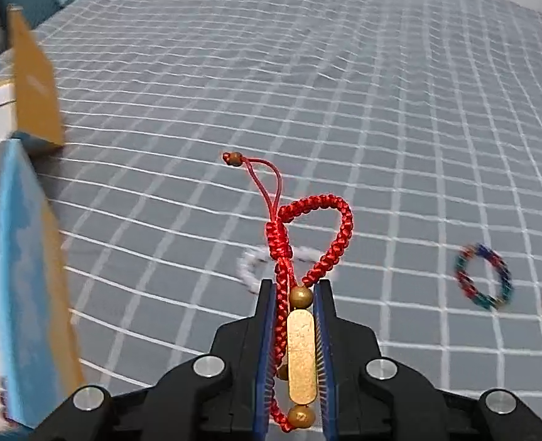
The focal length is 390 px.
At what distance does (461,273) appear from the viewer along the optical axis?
314mm

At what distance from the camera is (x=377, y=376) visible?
0.236ft

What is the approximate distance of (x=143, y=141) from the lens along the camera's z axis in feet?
1.536

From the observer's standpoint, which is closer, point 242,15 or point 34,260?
point 34,260

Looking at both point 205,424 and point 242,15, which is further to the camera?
point 242,15

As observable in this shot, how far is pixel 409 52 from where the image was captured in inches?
26.71

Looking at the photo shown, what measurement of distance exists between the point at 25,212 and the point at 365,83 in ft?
1.720

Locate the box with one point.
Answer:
[29,292]

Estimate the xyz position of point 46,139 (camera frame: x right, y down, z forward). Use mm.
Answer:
(-252, -85, 372)

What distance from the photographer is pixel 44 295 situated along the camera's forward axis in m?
0.243

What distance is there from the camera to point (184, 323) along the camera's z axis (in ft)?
0.954

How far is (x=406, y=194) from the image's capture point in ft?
1.297

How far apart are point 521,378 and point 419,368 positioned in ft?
0.297

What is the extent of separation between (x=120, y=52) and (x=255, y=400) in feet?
2.587

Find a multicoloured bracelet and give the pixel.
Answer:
(483,277)

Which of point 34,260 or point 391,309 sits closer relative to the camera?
point 34,260

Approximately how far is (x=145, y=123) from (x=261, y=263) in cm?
28.9

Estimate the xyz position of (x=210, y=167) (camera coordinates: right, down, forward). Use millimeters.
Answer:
(-68, -59, 429)

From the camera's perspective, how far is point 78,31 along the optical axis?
79.3 centimetres

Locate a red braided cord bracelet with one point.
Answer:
(311, 229)
